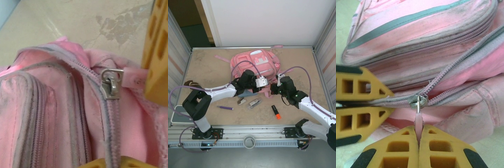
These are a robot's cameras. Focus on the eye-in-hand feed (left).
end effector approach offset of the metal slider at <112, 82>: 1.4 centimeters
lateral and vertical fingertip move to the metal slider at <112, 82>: Left by 0.1 centimeters, up by 4.1 centimeters
